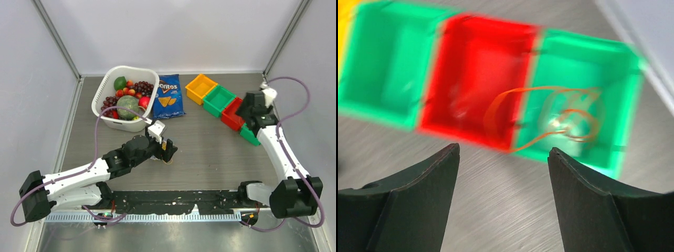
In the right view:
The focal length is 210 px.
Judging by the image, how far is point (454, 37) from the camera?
28.1 cm

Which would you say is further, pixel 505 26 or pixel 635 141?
pixel 635 141

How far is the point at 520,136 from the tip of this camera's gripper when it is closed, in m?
0.09

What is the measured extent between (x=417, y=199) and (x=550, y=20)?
32.2 cm

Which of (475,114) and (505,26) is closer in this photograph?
(505,26)

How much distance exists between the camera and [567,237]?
10.4 centimetres

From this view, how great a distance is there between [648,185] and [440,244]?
0.31 metres

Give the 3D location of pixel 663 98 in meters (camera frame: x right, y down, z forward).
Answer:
(0.231, -0.040, 0.300)

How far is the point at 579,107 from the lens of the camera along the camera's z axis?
1.003 feet

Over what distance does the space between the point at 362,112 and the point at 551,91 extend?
0.26 m

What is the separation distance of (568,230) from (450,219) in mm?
268

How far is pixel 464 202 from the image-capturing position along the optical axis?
1.050ft

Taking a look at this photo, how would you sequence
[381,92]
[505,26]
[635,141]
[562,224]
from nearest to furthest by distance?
[562,224] → [505,26] → [635,141] → [381,92]

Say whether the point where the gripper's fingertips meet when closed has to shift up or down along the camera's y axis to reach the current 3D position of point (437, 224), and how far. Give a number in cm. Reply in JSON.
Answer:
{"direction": "down", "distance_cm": 3.3}

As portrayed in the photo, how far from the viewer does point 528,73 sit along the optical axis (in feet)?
0.79

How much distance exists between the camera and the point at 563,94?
1.014 feet

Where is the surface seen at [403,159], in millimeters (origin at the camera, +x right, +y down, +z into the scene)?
(-168, 55, 332)

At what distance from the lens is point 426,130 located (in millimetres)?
249

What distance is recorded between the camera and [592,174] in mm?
92

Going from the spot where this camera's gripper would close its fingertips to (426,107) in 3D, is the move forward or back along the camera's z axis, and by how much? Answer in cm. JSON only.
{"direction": "forward", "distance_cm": 10.3}

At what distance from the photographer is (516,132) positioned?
0.24 metres

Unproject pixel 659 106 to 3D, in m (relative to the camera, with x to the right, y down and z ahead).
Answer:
(0.224, -0.030, 0.300)

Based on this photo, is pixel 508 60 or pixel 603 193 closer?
pixel 603 193

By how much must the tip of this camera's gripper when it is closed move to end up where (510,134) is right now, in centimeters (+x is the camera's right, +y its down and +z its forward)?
(0.8, -0.8, 9.1)

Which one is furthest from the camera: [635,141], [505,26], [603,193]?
[635,141]

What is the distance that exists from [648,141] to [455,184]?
29.8 cm

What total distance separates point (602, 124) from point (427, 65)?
236 millimetres
